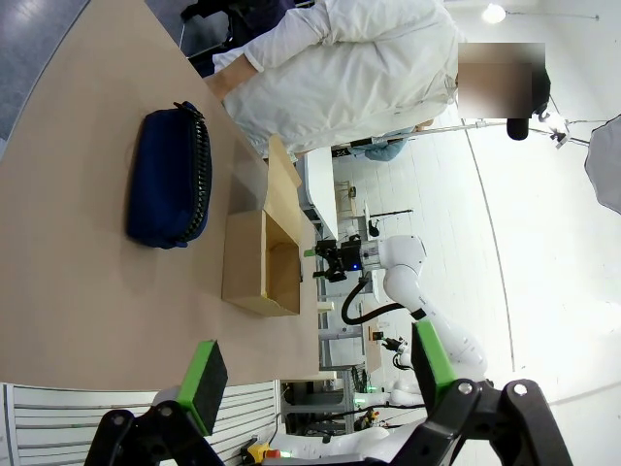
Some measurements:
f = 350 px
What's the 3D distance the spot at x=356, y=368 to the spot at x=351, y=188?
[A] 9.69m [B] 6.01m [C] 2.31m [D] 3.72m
[C]
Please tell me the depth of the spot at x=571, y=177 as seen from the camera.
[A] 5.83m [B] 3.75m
[B]
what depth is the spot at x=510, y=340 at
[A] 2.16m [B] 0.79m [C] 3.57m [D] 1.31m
[C]
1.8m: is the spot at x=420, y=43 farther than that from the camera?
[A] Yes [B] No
[B]
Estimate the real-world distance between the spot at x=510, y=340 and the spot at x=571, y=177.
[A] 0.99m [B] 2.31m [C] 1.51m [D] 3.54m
[B]
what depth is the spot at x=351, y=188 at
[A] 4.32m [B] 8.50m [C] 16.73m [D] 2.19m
[A]
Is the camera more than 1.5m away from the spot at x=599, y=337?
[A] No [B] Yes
[B]
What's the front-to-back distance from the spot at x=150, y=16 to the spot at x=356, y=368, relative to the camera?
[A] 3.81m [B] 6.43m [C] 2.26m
[C]
